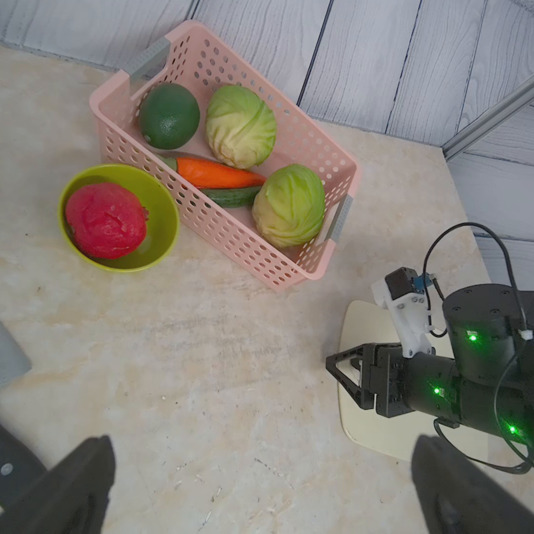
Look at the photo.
If this picture were projected onto a screen, which side would the fruit at pixel column 106, row 220 be on for the audience in front: left or right? Answer in JSON.
Answer: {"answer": "left"}
Gripper's trailing side when heading for the fruit at pixel column 106, row 220, camera view: right or left? Answer in JSON.
Answer: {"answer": "right"}
